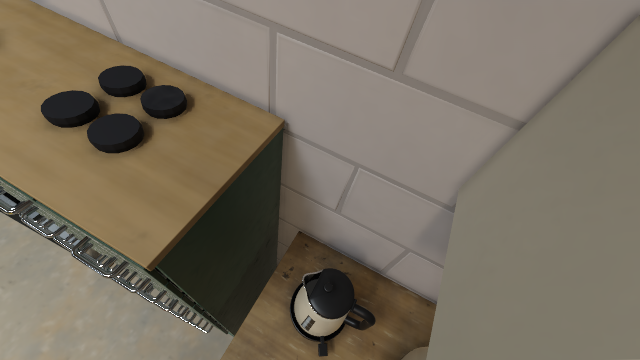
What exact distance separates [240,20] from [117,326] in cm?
176.2

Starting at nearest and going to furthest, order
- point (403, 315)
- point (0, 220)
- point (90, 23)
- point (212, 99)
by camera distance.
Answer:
point (212, 99) → point (90, 23) → point (403, 315) → point (0, 220)

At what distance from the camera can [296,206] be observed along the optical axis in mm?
856

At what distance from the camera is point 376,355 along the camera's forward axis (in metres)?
0.772

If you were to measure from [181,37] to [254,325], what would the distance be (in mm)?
767

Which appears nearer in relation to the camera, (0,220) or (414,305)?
(414,305)

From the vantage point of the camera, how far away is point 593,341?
0.159 metres

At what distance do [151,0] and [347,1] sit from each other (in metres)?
0.421

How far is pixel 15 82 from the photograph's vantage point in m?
0.521

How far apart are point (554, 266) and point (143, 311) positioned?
189.3 centimetres

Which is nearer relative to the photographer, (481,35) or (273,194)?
(481,35)

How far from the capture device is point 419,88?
1.340 feet

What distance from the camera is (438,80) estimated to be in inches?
15.22

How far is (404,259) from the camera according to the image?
785 mm

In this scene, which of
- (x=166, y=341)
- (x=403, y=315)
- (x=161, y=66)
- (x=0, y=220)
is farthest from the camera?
(x=0, y=220)

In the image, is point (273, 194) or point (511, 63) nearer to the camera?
point (511, 63)

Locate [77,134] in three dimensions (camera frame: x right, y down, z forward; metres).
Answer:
(-0.436, -0.082, 0.472)

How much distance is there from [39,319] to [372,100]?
2.068 meters

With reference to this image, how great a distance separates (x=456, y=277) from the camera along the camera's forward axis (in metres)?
0.352

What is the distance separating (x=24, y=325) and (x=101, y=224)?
1.746 meters

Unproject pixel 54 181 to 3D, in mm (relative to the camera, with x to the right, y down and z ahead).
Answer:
(-420, 2, 414)

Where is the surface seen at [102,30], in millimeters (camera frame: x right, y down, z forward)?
(-553, -380, 666)

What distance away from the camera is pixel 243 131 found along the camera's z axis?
536 millimetres
